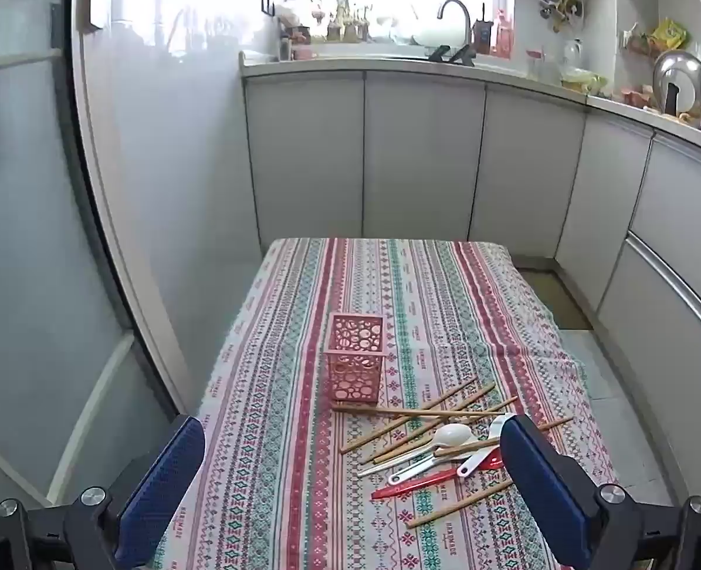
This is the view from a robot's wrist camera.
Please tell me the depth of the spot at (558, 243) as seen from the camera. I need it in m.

1.322 m

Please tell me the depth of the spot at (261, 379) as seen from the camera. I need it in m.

0.520 m

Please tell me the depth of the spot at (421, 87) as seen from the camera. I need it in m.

1.047 m

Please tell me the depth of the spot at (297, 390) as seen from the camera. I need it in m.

0.506 m

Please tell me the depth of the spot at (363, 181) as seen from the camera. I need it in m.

1.247 m

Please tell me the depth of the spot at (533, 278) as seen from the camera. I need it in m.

1.377 m

